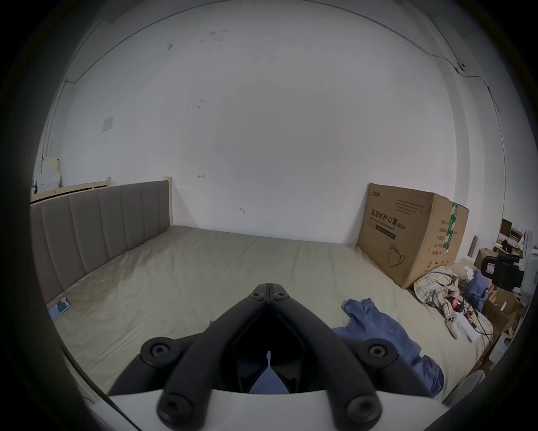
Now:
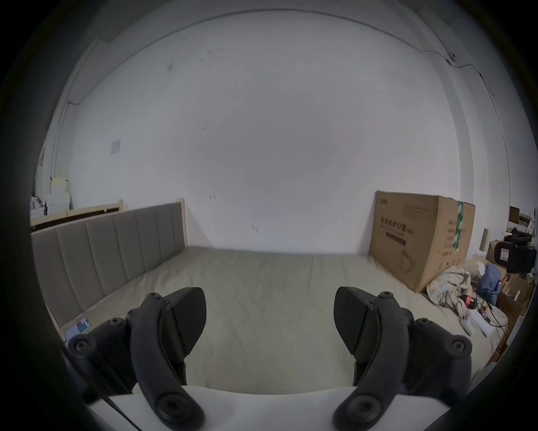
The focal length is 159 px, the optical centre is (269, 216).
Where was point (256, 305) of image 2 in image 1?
[236, 288]
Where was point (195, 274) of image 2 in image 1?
[177, 254]
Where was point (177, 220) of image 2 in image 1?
[164, 199]
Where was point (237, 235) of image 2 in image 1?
[223, 216]
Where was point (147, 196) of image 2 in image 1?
[135, 174]
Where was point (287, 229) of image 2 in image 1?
[275, 213]
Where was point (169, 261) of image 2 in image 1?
[152, 240]
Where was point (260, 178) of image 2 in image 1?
[250, 159]
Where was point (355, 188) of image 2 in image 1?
[348, 177]
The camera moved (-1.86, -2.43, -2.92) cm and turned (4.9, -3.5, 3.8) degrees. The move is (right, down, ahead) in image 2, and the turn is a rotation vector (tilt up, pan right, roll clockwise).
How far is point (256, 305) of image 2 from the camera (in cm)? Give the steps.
Same point in image 1: (236, 288)
Lens distortion: too large to triangulate
Depth by eye ≈ 57.3 cm
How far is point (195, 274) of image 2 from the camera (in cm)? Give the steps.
Same point in image 1: (177, 254)
Lens distortion: too large to triangulate
Depth by eye ≈ 77.1 cm
